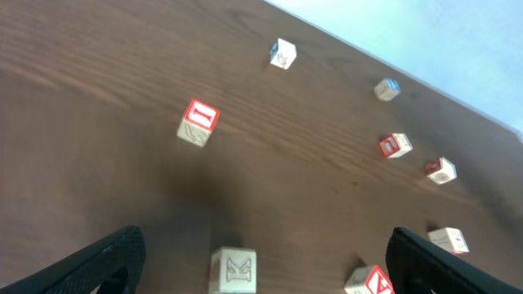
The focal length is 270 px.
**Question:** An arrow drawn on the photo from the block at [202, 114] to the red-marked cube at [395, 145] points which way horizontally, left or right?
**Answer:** right

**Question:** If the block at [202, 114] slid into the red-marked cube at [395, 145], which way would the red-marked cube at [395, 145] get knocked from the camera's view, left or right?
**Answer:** right

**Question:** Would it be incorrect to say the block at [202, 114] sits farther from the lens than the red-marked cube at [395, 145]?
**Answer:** yes

